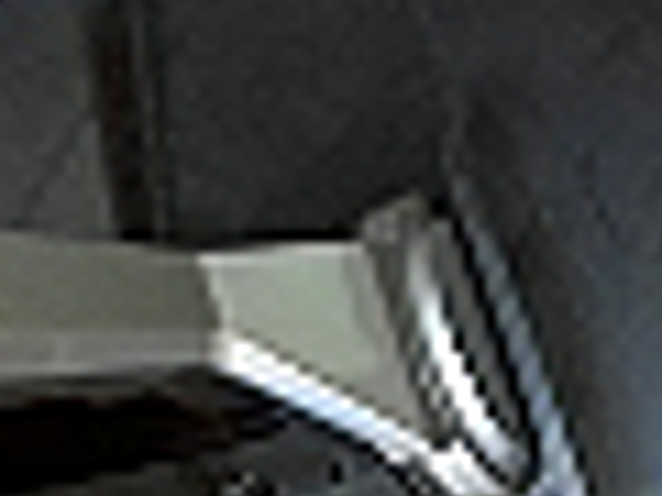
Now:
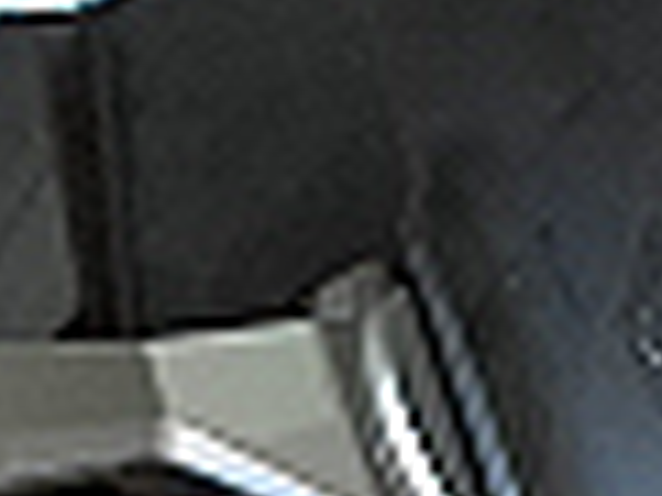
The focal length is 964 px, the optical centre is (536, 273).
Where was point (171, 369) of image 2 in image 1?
[225, 281]
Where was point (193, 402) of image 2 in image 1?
[246, 315]
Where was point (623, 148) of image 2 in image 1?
out of view
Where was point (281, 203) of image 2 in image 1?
[318, 148]
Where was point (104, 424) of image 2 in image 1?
[161, 330]
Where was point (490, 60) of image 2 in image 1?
out of view
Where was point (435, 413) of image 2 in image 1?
[480, 343]
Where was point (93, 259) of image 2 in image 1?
[132, 204]
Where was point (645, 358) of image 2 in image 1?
out of view
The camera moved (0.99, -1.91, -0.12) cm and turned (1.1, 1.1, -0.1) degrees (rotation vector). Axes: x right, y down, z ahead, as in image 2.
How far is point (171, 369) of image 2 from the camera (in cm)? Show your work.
Same point in image 1: (225, 281)
Lens distortion: small
Corrected for the turn = (225, 281) rotated by (-1.1, -1.1, 0.1) degrees = (204, 299)
Parallax in y = 299 - 369 = -70 px
Pixels from centre = 299 - 273 = 26 px
Depth = (focal length * move down - pixels from centre * move ahead) / parallax = (964 * (-1.91) - 26 * (-0.12)) / (-70) = (-1841.24 - (-3.12)) / (-70) = -1838.12 / (-70) = 26.3 cm
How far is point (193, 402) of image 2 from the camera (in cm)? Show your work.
Same point in image 1: (246, 315)
Lens distortion: small
Corrected for the turn = (246, 315) rotated by (-1.1, -1.1, 0.1) degrees = (225, 333)
Parallax in y = 333 - 402 = -69 px
Pixels from centre = 333 - 273 = 60 px
Depth = (focal length * move down - pixels from centre * move ahead) / parallax = (964 * (-1.91) - 60 * (-0.12)) / (-69) = (-1841.24 - (-7.2)) / (-69) = -1834.04 / (-69) = 26.6 cm
